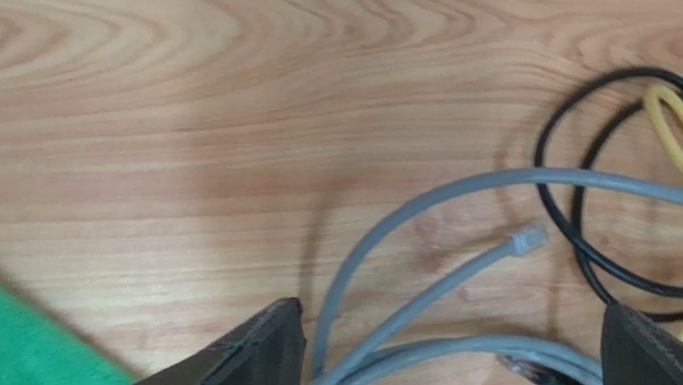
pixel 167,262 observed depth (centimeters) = 31
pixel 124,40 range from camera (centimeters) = 30
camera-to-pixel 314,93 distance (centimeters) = 32
